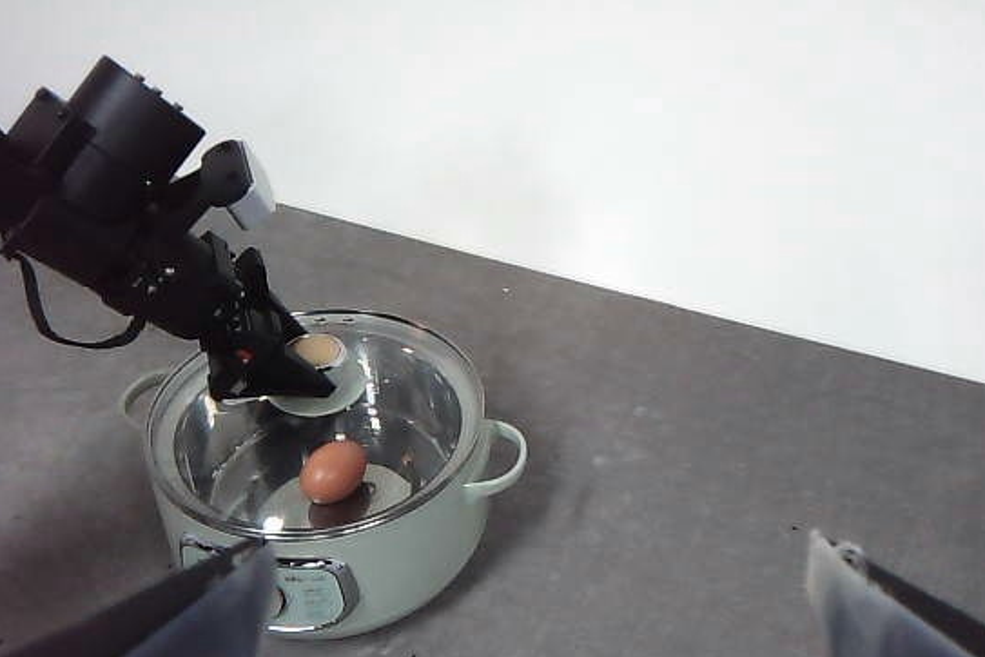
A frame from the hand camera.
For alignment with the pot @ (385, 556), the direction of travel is left.
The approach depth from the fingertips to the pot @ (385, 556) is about 36 centimetres.
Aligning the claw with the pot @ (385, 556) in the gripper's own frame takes 12 centimetres left and 22 centimetres down.
